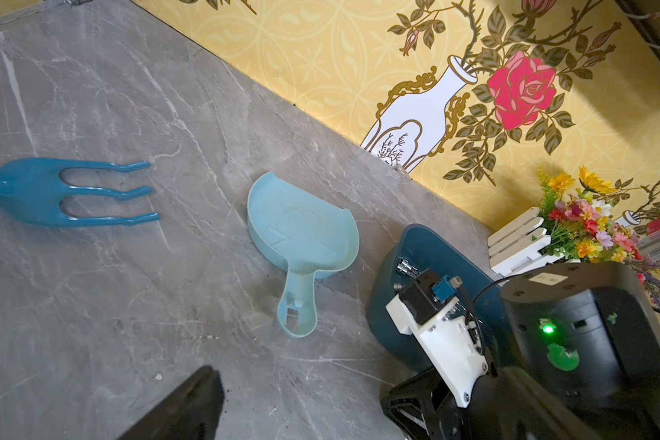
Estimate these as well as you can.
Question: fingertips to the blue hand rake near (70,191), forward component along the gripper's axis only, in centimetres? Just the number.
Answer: 17

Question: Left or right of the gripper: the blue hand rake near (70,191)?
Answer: left

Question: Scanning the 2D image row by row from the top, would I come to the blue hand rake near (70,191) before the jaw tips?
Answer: yes

